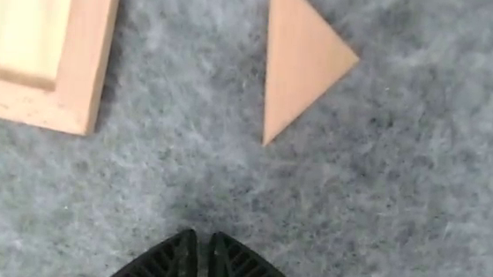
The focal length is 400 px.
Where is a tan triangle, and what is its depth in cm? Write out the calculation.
Location: (301, 52)
Edge pixels: (266, 56), (358, 60)
Span in the image = √((358 − 266)² + (60 − 56)²) = 92 px
Physical span ≈ 2.5 cm
Distance from the camera = focal length × physical span / span in the image = 400 × 2.5 / 92 = 10.9 cm
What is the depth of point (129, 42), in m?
0.113
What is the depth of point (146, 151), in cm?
11.8
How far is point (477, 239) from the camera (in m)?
0.133
